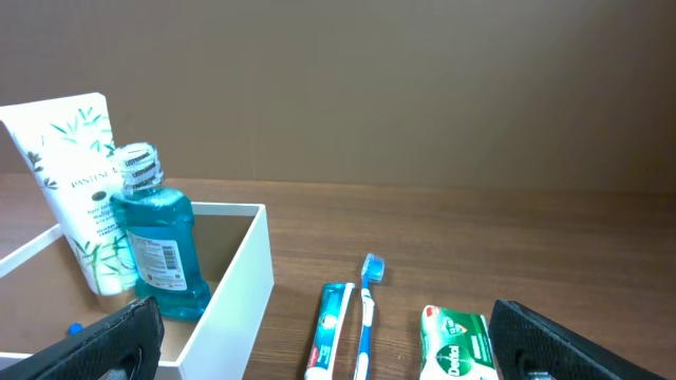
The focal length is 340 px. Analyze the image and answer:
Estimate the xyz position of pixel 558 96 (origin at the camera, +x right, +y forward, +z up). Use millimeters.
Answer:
(349, 530, 144)

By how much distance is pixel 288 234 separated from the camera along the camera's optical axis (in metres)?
0.483

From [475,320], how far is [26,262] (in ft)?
1.272

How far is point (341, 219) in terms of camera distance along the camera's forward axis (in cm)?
52.2

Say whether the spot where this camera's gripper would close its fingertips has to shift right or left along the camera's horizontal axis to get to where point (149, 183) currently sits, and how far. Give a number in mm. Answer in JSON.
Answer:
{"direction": "left", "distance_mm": 155}

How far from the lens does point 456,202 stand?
56.9 centimetres

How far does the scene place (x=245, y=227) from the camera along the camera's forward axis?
0.351m

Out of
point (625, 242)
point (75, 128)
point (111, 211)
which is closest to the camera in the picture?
point (75, 128)

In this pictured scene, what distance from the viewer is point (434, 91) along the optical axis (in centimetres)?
54.6

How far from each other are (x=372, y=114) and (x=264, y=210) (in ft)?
1.009

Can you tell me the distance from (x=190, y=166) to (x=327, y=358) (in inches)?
19.77

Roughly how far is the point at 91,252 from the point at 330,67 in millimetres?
406

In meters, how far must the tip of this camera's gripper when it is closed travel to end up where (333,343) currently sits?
0.218

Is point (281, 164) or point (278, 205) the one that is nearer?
point (278, 205)

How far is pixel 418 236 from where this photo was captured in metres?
0.474

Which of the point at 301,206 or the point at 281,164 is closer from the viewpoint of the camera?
the point at 301,206

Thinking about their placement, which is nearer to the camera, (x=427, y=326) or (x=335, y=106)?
(x=427, y=326)

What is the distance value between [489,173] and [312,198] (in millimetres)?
314

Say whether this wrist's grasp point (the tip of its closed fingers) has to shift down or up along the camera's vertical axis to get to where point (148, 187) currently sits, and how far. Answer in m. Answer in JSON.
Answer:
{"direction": "up", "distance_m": 0.036}

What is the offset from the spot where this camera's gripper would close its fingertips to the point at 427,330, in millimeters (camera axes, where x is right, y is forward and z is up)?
(81, 203, -89)

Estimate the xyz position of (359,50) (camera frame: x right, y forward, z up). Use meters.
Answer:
(0.038, 0.529, 0.215)

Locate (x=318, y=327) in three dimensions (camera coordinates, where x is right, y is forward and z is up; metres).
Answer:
(-0.015, 0.310, -0.126)

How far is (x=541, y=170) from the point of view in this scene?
1.927 ft

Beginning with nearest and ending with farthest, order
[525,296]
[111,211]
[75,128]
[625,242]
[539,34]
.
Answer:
1. [75,128]
2. [111,211]
3. [525,296]
4. [625,242]
5. [539,34]

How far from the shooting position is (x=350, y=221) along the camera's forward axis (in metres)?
0.515

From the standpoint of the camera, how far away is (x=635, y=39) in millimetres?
484

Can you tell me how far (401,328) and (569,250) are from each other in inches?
10.58
